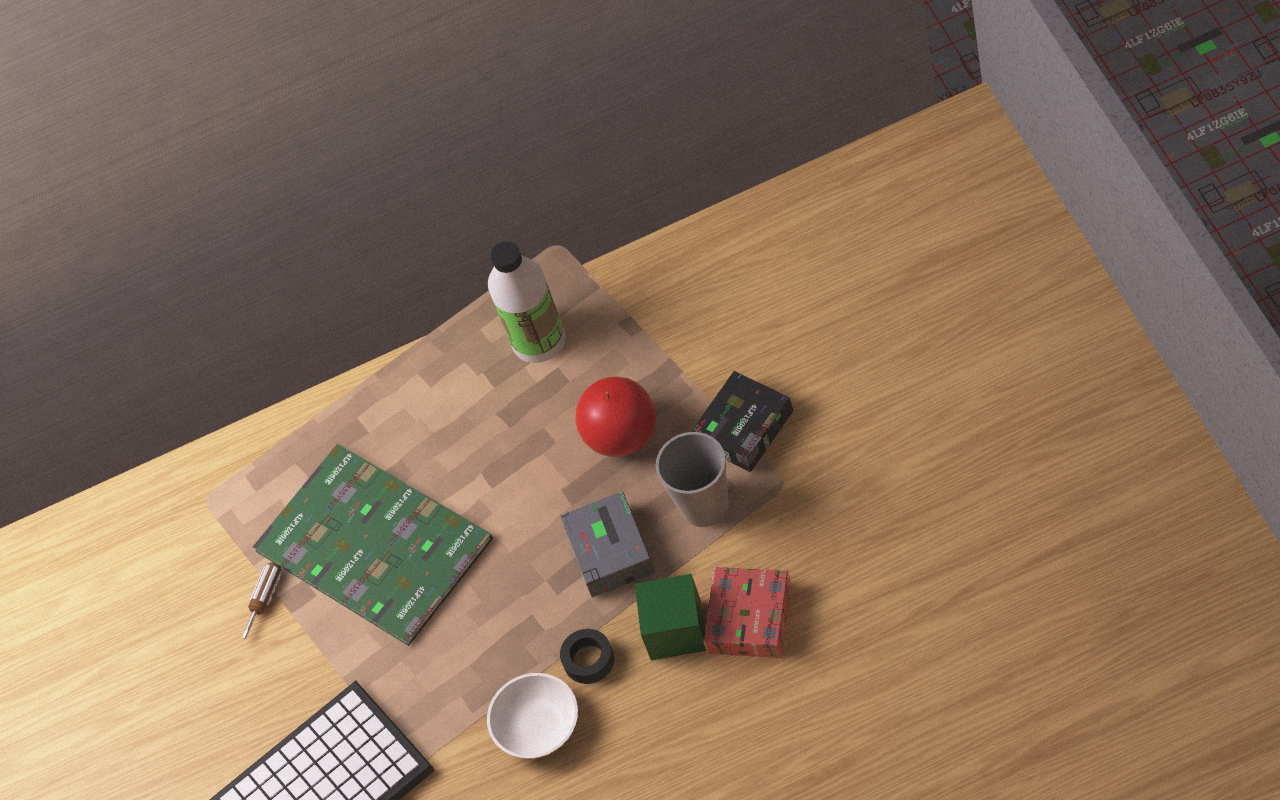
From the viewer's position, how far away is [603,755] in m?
2.867

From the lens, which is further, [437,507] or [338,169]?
[338,169]

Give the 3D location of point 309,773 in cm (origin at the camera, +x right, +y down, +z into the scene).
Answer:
(-32.6, 36.8, 289.3)

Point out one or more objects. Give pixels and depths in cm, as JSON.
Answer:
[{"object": "cup", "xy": [695, 477], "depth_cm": 298.4}]

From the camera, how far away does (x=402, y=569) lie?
9.842 feet

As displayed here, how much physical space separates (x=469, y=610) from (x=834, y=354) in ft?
1.522

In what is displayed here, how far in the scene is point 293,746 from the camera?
2.911 meters

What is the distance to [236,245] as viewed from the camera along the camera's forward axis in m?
3.279

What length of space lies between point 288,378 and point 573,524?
2.183 feet

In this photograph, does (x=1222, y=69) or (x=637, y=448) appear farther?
(x=1222, y=69)

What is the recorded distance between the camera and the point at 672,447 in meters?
2.935

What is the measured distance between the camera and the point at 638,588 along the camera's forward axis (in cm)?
288.8

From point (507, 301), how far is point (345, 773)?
0.510 metres

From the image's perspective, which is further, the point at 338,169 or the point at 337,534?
the point at 338,169

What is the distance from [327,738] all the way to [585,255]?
85.7cm

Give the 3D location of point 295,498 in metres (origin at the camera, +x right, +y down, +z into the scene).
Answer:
(-0.360, 0.103, 3.066)

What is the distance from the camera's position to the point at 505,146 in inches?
131.10

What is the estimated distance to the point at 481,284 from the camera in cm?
351.5
